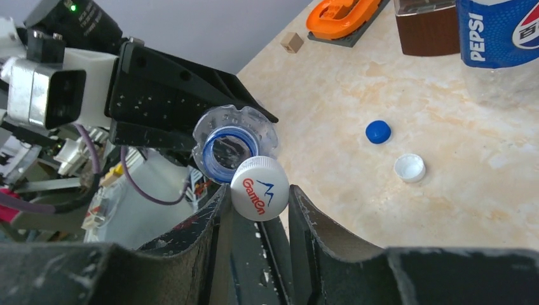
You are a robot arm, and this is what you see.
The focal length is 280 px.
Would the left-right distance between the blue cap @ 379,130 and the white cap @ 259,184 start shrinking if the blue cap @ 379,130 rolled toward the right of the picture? No.
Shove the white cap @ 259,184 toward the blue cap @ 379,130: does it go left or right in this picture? Right.
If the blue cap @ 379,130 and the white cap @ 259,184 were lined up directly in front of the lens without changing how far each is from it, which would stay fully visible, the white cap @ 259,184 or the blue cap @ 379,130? The white cap.
